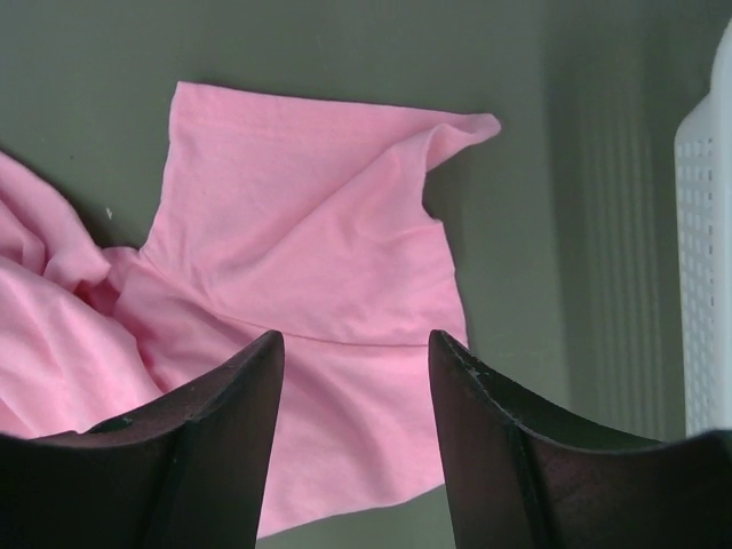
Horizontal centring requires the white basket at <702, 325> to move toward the left.
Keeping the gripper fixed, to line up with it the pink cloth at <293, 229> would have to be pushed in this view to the right.
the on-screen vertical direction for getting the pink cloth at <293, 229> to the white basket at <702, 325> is down
